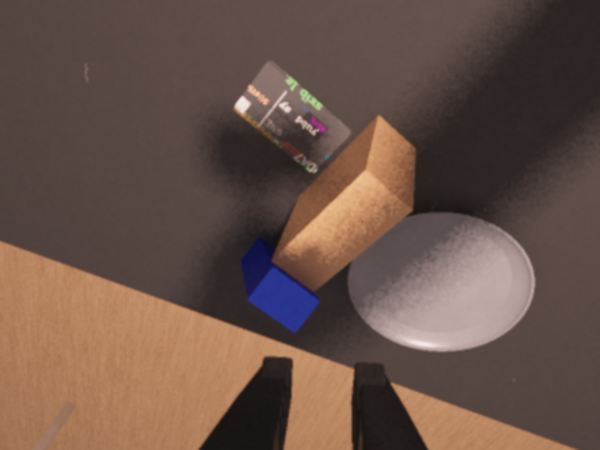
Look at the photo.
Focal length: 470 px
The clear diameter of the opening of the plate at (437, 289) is 7 inches.
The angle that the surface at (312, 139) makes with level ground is 0 deg.
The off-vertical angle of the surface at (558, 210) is 90 deg.
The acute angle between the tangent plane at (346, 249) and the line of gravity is 90 deg.
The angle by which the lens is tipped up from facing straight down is 36 deg.
